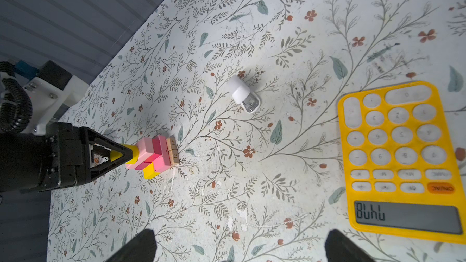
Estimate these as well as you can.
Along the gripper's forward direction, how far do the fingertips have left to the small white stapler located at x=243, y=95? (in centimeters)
around 17.8 centimeters

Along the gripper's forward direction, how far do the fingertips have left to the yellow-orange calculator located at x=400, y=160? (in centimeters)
around 8.0 centimeters

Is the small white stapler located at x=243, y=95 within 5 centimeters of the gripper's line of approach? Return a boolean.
true

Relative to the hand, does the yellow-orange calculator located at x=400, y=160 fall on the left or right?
right

